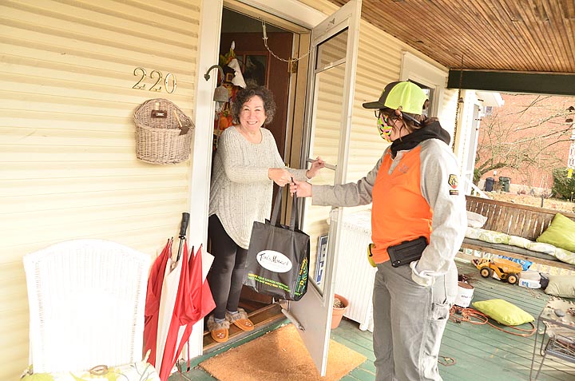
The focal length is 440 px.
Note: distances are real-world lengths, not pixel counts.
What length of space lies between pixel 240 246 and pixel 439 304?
1453mm

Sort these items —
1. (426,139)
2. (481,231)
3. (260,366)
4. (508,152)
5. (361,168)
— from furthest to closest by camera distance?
(508,152), (481,231), (361,168), (260,366), (426,139)

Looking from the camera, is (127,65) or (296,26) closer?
(127,65)

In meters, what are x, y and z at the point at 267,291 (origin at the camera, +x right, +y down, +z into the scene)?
(-0.13, 0.63, 2.75)

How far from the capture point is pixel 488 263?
18.9 ft

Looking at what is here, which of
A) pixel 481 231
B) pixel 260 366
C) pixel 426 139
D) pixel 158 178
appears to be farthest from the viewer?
pixel 481 231

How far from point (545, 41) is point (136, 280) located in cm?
429

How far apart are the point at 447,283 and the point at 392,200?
0.45m

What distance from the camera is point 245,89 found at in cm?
292

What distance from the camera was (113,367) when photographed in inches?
73.8

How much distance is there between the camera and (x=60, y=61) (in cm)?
199

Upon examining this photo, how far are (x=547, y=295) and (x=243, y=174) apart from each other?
443cm

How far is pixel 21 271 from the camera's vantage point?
2000 millimetres

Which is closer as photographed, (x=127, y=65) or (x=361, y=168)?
(x=127, y=65)

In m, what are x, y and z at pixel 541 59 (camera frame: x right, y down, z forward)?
(2.97, -1.53, 5.14)

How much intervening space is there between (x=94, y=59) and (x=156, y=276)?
1.20 m

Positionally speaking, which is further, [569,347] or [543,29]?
[543,29]

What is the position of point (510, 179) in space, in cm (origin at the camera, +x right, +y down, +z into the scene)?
(690, -35, 1362)

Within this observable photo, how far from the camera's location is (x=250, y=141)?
296cm

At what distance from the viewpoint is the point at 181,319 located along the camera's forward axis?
2.48 m

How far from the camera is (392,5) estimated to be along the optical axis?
11.8ft

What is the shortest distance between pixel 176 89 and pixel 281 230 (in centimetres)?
102

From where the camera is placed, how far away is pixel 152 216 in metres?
2.51
